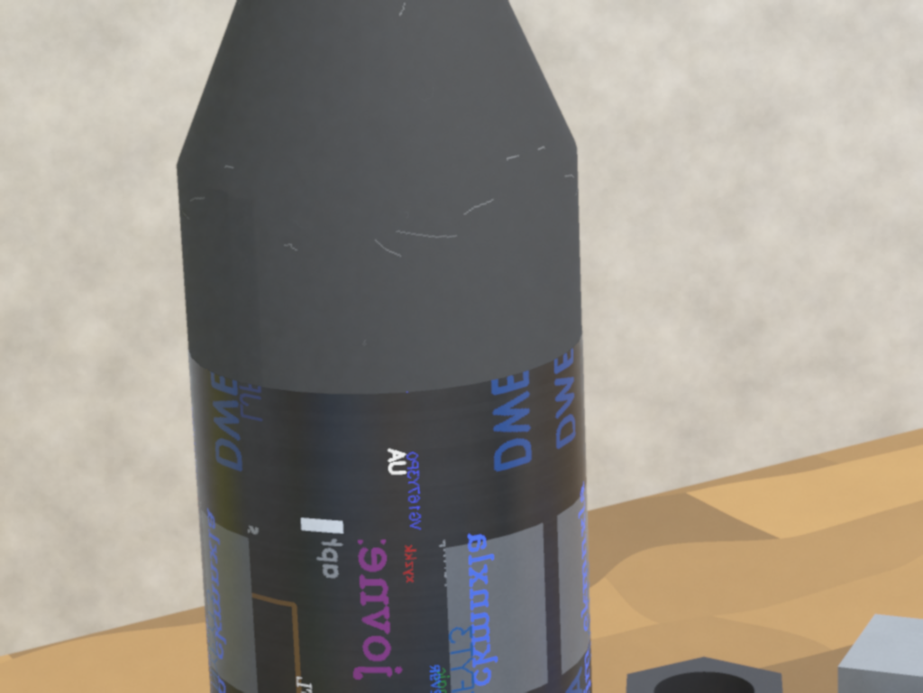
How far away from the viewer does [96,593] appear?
291.3 centimetres

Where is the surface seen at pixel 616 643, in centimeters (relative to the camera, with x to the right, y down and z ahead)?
(4.3, 8.2, 80.9)

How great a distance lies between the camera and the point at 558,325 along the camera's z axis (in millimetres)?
549

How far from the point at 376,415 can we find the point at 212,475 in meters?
0.04

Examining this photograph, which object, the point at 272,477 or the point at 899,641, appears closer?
the point at 272,477

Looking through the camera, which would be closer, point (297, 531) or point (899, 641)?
point (297, 531)

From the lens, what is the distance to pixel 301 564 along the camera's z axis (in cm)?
54.5

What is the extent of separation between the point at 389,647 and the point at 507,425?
0.154ft

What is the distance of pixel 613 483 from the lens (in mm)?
2912

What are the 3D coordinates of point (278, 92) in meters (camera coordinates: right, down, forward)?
(-0.033, -0.046, 0.529)

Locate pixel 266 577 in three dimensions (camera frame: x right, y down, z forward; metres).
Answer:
(-0.036, 0.043, 0.550)

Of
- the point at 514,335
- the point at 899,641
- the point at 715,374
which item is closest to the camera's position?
the point at 514,335

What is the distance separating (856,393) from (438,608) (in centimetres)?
238.8

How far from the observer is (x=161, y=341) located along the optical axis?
112.02 inches

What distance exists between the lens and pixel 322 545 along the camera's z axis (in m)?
0.54

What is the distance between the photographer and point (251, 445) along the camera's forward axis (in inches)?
21.43

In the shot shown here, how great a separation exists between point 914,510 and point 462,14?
0.41 metres

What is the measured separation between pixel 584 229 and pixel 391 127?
231.9 cm

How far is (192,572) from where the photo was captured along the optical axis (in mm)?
2913

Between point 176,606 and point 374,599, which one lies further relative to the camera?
point 176,606

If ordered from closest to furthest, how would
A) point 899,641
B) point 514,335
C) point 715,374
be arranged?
1. point 514,335
2. point 899,641
3. point 715,374

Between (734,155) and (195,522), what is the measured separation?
638mm

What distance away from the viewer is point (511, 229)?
0.53 m
